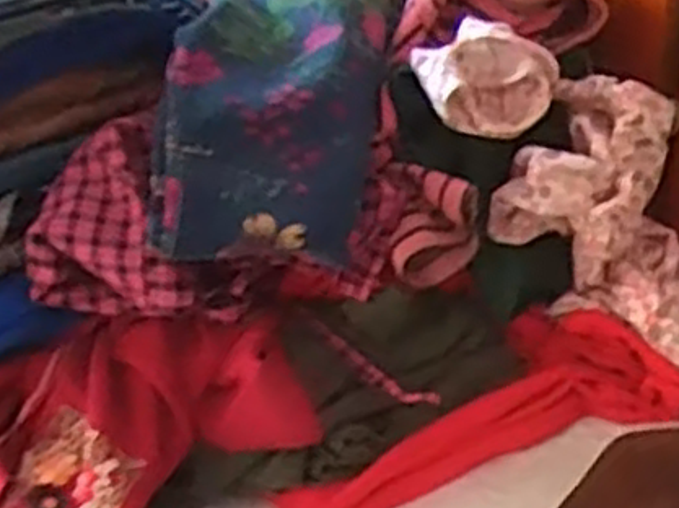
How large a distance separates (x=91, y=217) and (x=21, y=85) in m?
0.11

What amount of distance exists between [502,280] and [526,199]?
70mm

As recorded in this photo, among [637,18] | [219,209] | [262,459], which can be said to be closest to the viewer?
[219,209]

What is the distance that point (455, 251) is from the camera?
25.36 inches

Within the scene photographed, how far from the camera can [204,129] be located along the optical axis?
0.61m

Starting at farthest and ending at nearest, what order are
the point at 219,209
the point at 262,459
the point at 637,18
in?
the point at 637,18, the point at 262,459, the point at 219,209

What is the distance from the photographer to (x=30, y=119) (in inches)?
26.41

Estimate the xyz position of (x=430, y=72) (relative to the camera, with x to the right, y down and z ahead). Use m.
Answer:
(0.055, -0.109, 0.641)

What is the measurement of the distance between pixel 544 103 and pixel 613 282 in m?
0.13

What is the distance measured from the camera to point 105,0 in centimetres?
68.6

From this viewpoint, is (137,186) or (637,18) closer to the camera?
(137,186)

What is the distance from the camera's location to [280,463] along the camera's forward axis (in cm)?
63.9

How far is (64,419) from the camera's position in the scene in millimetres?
638

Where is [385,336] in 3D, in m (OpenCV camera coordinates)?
(0.028, 0.051, 0.666)

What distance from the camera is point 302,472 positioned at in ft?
2.08

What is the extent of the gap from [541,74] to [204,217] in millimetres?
222

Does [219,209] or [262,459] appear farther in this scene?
[262,459]

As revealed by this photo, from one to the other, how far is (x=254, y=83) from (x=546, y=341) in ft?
0.82

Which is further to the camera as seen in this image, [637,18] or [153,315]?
[637,18]

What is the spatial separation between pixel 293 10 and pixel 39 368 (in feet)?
0.91

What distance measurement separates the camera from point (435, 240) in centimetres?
64.7

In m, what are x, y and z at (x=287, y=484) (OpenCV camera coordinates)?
(-0.031, 0.136, 0.642)

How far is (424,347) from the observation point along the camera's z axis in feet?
2.22
